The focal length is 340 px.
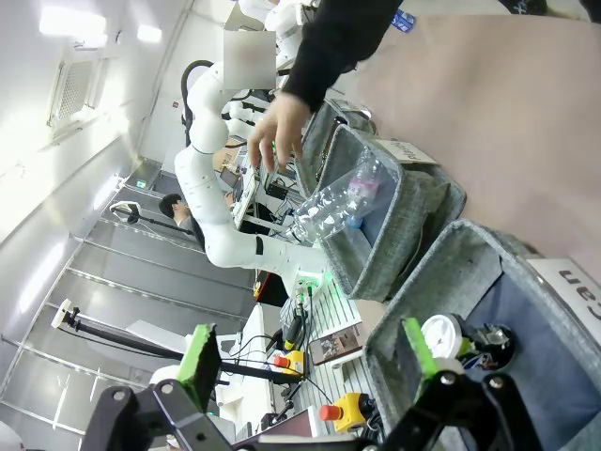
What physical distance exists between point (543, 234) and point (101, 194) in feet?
17.215

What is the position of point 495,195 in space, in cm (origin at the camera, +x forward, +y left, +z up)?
(38.4, -25.1, 4.7)

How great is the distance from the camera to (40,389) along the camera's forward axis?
2.296 m

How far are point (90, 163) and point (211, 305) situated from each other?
249.5cm

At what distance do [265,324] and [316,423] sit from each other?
633 mm

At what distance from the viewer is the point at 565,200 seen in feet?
0.922

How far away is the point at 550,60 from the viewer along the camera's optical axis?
12.45 inches

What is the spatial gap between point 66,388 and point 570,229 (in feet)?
12.170

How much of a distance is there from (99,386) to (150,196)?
340.3 centimetres

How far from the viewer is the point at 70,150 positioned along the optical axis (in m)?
3.011

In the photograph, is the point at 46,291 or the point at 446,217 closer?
the point at 446,217

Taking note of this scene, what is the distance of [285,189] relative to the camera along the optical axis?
8.406 ft

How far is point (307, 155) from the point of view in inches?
39.61

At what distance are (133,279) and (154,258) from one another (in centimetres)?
48.1

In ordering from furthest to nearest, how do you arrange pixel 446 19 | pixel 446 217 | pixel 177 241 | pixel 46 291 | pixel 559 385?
1. pixel 177 241
2. pixel 46 291
3. pixel 446 19
4. pixel 446 217
5. pixel 559 385

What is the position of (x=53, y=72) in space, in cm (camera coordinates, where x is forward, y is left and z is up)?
(208.6, 210.0, 135.3)

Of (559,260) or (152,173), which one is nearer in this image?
(559,260)

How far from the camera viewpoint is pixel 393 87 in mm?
718

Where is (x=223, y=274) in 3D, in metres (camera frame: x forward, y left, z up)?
(4.882, 1.140, -0.630)

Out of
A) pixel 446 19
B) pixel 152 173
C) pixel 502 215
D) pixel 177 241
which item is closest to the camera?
pixel 502 215

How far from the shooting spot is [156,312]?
3.888m

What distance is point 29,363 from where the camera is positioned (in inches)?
93.98
